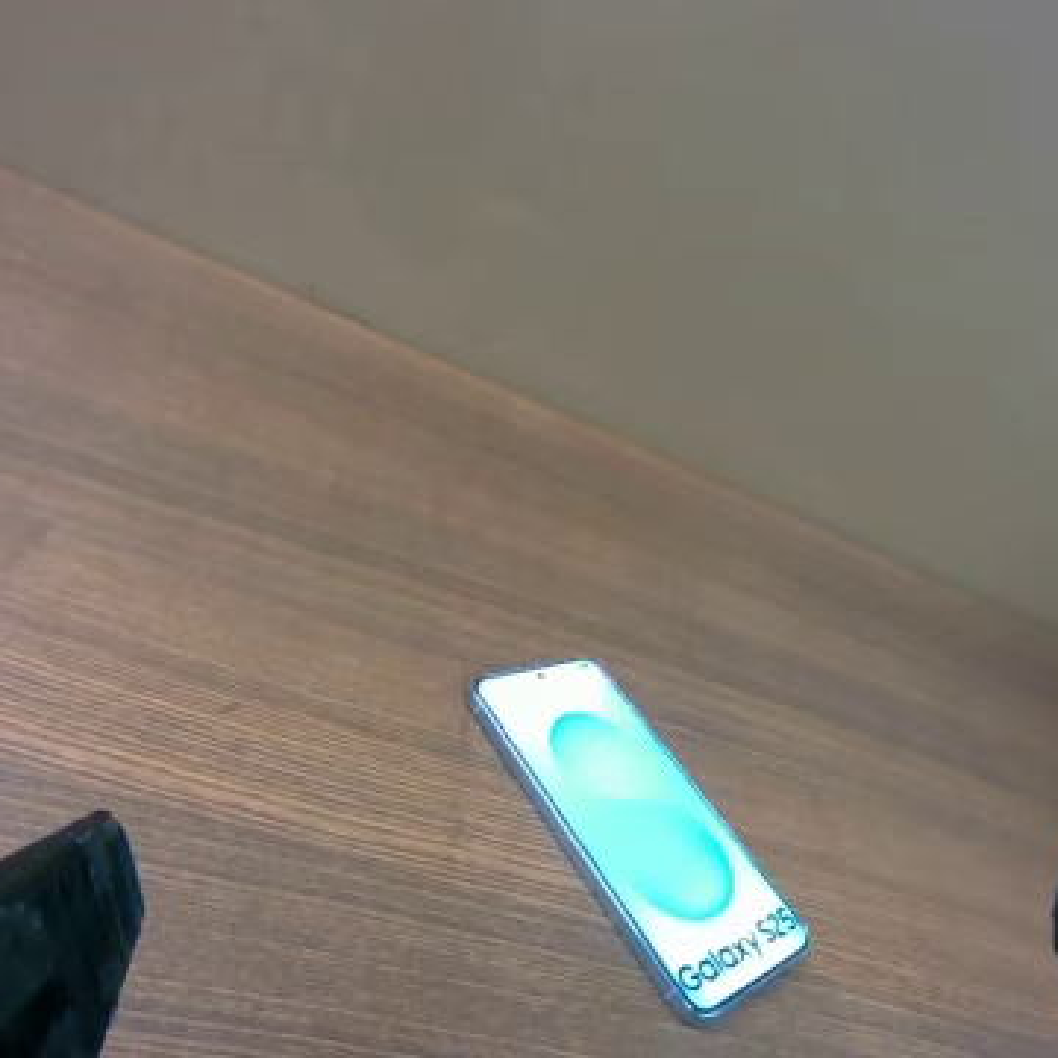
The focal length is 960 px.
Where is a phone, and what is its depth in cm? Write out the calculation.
Pixel: (706, 921)
Edges: (509, 672), (756, 990)
Span in the image = √((756 - 509)² + (990 - 672)²) = 403 px
Actual span ≈ 14.6 cm
Depth = focal length × actual span / span in the image = 960 × 14.6 / 403 = 34.8 cm
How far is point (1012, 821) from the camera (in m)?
0.50
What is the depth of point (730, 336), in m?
0.62
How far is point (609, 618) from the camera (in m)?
0.46
